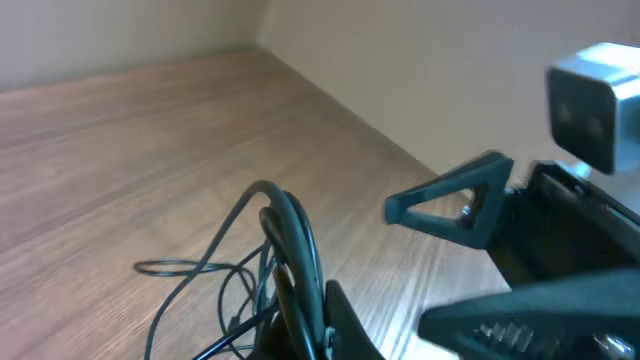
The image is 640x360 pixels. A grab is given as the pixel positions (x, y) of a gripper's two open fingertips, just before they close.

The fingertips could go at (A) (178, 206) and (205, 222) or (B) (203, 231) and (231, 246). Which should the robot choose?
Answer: B

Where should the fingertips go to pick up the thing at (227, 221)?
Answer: [[205, 237], [226, 248]]

